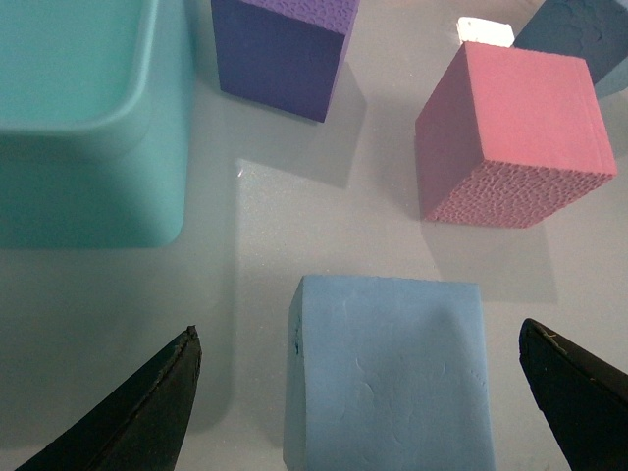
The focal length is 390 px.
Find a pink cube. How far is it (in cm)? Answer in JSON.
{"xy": [513, 144], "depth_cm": 15.5}
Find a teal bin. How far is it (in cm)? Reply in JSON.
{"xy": [96, 78], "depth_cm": 20.9}
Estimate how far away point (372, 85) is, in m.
0.24
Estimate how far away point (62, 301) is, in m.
0.17
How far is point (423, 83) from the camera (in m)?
0.24
